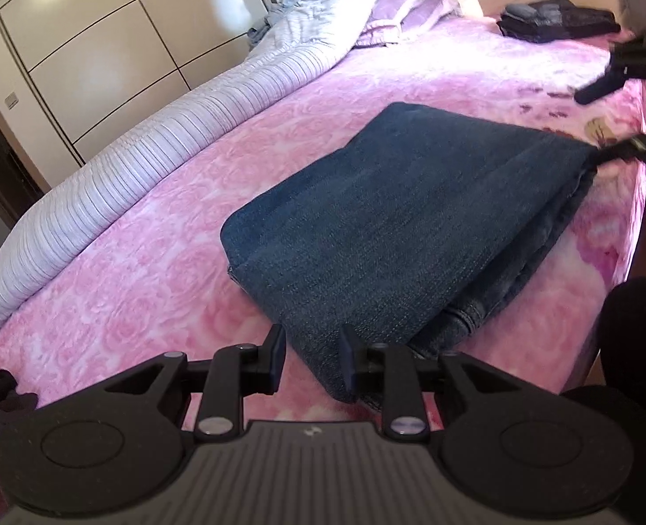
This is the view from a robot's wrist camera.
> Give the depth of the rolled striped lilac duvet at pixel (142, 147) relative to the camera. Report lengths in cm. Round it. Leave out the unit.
60
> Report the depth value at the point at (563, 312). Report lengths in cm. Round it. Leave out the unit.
18
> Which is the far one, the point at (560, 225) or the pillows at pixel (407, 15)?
pillows at pixel (407, 15)
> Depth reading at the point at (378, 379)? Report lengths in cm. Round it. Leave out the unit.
10
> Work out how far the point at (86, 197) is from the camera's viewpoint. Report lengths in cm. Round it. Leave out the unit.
55
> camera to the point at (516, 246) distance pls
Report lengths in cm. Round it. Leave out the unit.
19
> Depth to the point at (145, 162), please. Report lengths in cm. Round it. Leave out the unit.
60
